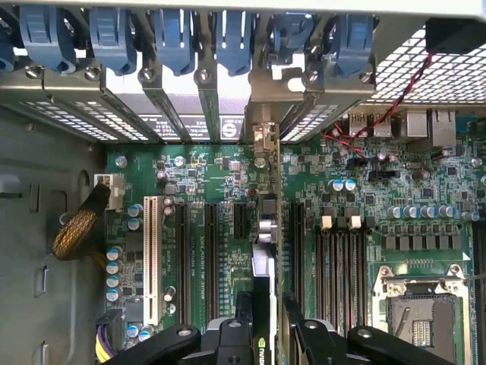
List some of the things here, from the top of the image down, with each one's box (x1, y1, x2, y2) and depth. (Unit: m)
- blue plastic clip: [20, 5, 76, 74], 0.092 m
- blue plastic clip: [90, 7, 137, 76], 0.093 m
- blue plastic clip: [154, 9, 195, 76], 0.097 m
- blue plastic clip: [216, 11, 253, 76], 0.094 m
- blue plastic clip: [268, 13, 314, 65], 0.100 m
- blue plastic clip: [331, 15, 374, 78], 0.098 m
- green motherboard: [106, 135, 486, 363], 0.224 m

